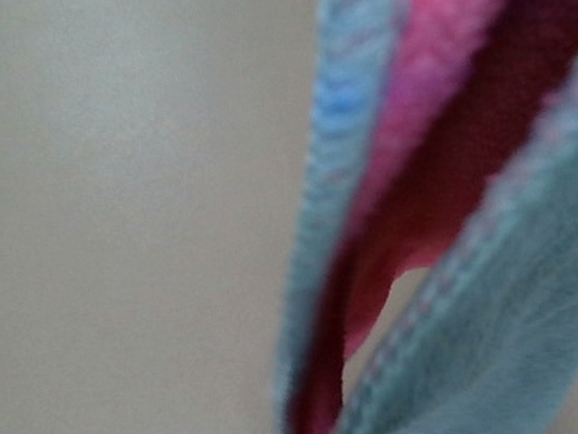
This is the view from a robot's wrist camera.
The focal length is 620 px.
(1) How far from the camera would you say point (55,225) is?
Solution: Along the camera's viewing axis, point (55,225) is 387 mm out.
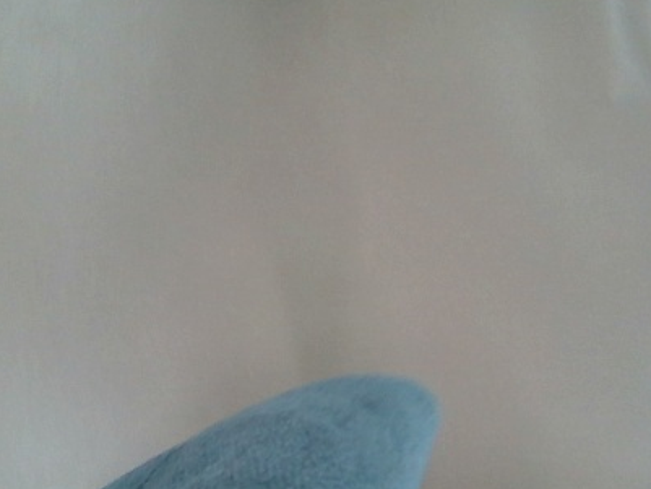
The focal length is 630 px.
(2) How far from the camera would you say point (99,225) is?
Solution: Along the camera's viewing axis, point (99,225) is 428 mm out.
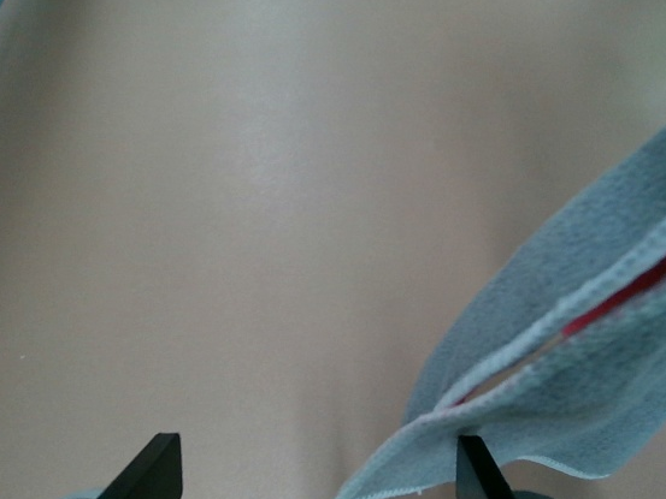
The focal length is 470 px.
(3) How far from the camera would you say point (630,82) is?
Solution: Along the camera's viewing axis, point (630,82) is 507 mm out.
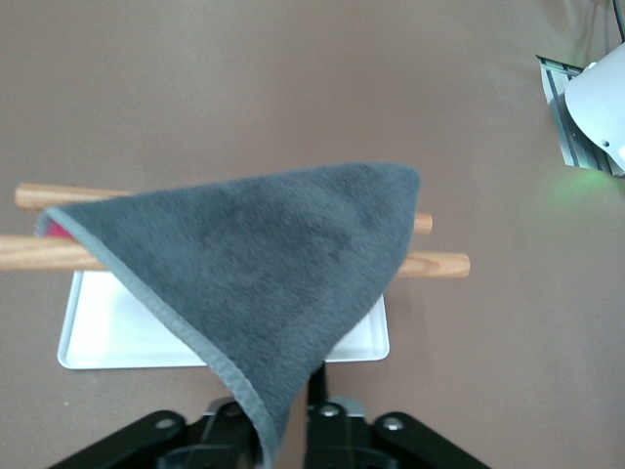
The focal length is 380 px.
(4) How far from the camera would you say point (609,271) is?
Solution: Along the camera's viewing axis, point (609,271) is 416 mm out.
